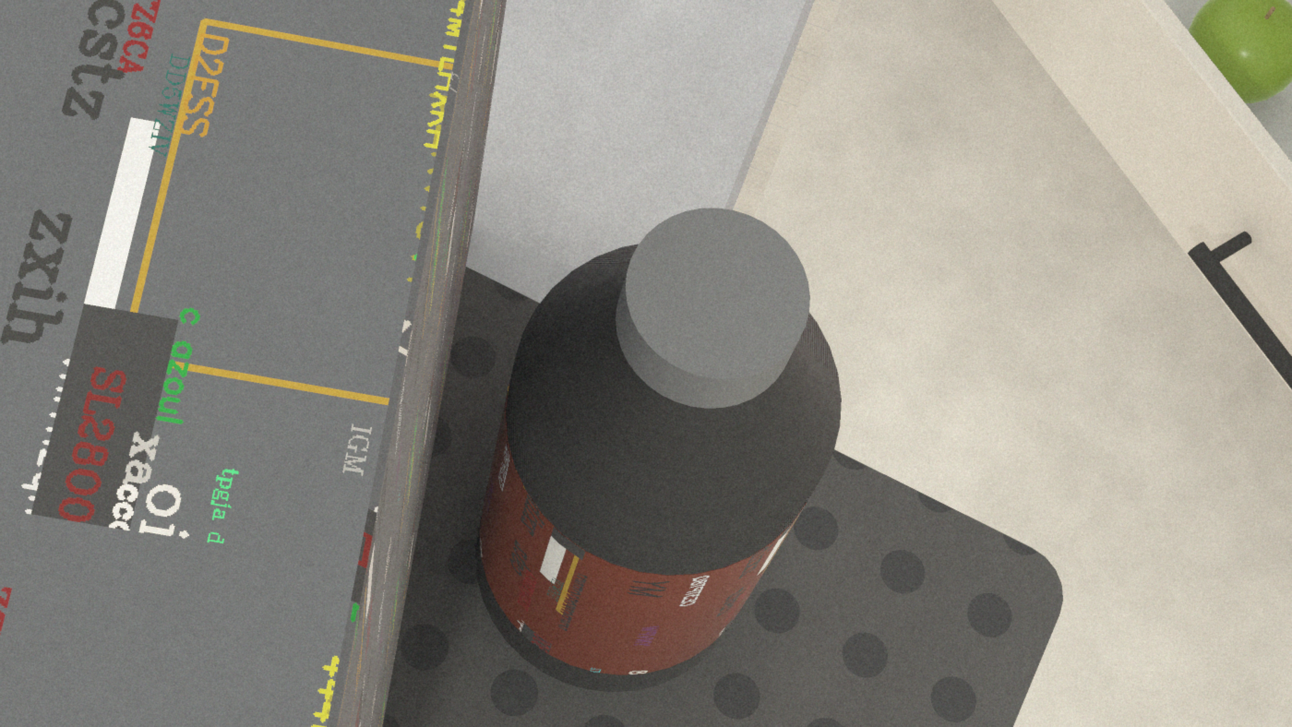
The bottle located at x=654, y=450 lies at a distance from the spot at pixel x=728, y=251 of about 3.7 cm.
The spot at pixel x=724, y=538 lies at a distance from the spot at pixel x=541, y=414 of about 3.8 cm.
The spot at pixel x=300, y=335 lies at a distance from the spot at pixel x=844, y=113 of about 132.6 cm.
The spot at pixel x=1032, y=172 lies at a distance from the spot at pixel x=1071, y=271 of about 7.4 cm.
